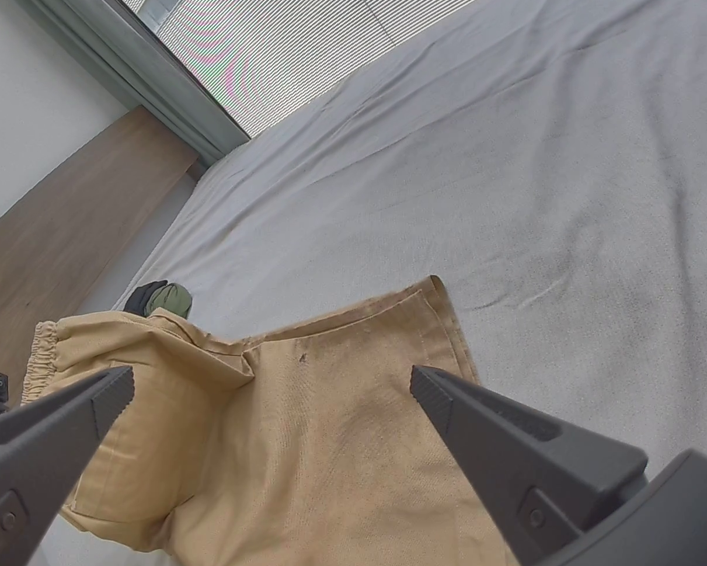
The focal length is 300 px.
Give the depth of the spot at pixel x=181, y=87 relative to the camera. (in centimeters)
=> Maybe 94.0 centimeters.
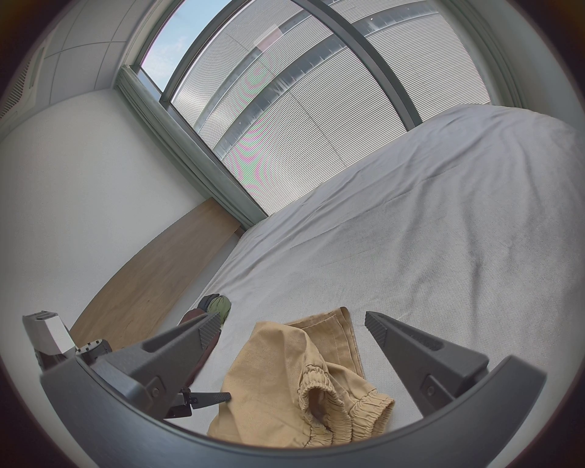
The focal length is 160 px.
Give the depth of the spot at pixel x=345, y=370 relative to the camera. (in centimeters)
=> Maybe 14.6 centimeters.
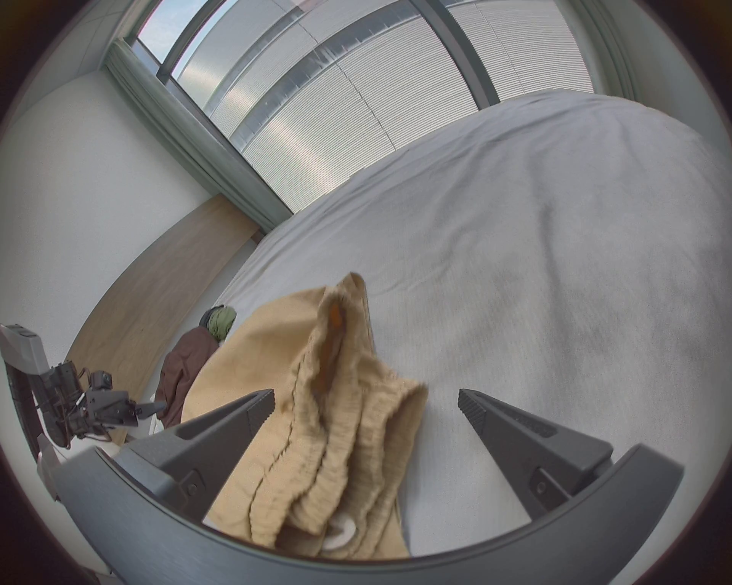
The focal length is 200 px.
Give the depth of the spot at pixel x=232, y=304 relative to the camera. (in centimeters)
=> Maybe 59.9 centimeters.
